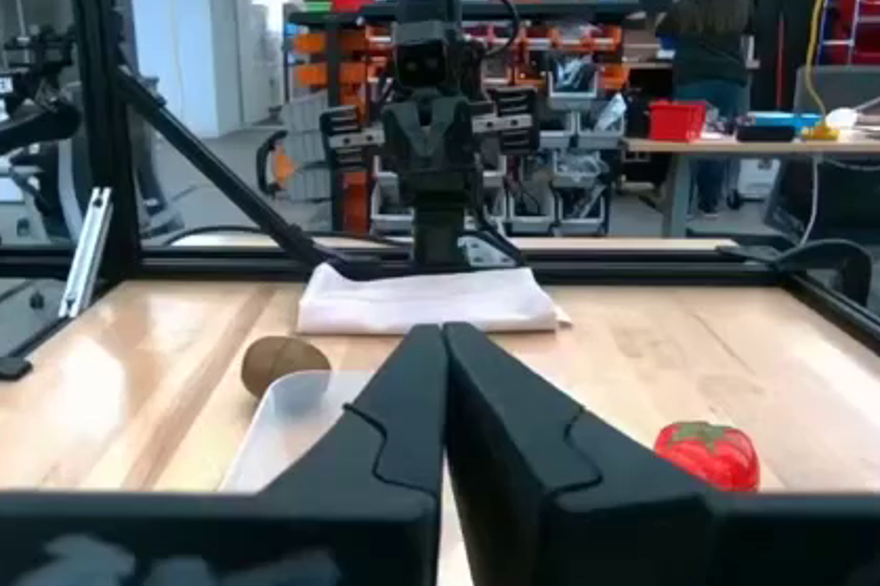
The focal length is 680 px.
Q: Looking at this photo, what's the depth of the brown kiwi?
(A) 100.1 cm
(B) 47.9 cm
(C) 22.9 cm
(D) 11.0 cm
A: (B) 47.9 cm
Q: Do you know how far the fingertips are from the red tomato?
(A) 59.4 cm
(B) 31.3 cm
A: (B) 31.3 cm
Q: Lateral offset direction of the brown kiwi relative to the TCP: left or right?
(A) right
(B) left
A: (B) left
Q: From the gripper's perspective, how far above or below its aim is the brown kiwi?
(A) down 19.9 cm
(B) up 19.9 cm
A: (A) down 19.9 cm
